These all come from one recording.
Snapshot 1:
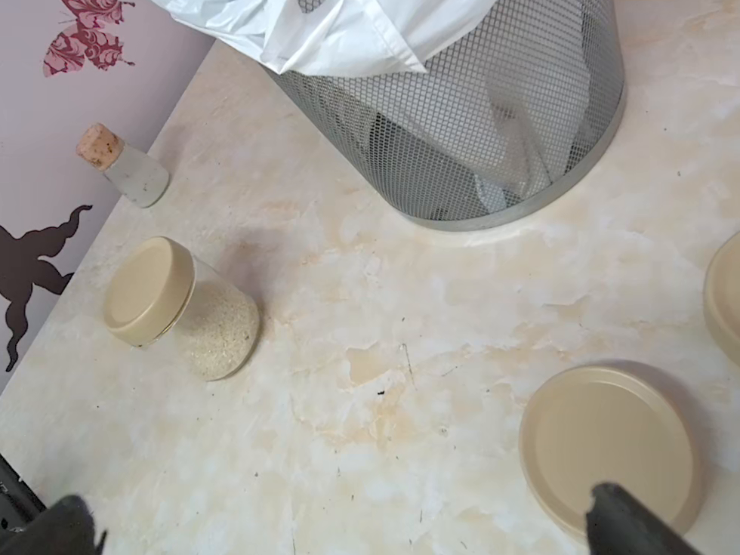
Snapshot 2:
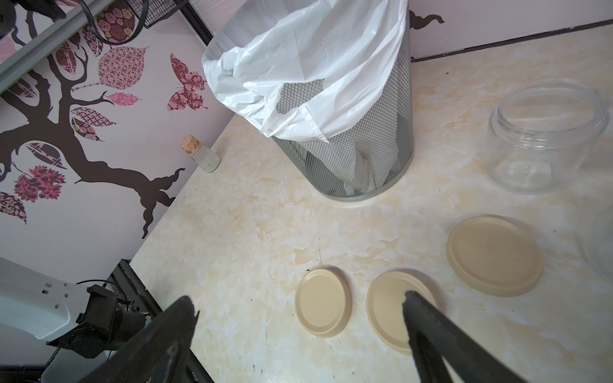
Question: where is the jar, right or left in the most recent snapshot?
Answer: Right

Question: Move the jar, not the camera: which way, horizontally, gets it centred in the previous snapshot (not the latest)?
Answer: Right

